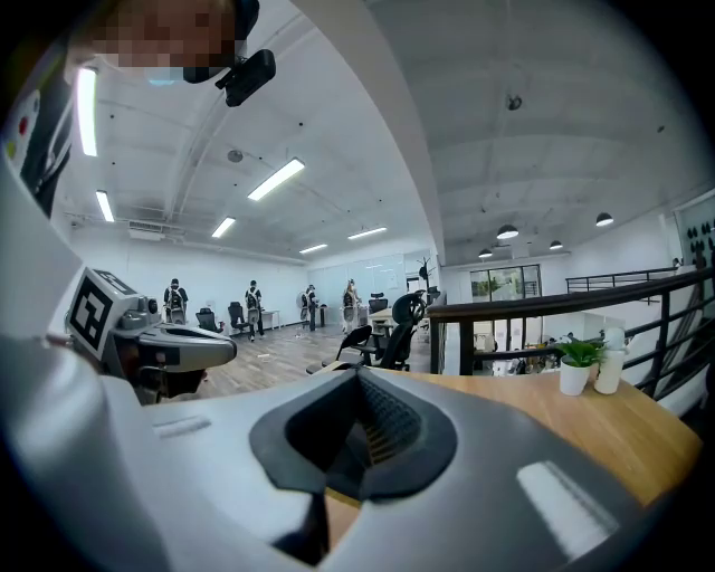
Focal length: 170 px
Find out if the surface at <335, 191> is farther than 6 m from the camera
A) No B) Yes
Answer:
A
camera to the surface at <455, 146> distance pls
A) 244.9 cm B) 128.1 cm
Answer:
A
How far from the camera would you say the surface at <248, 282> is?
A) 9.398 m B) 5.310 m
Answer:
B
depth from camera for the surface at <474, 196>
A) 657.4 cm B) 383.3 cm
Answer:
B
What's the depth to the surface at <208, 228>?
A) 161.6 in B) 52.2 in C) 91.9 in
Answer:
A
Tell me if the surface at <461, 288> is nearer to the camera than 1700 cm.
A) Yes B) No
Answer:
A
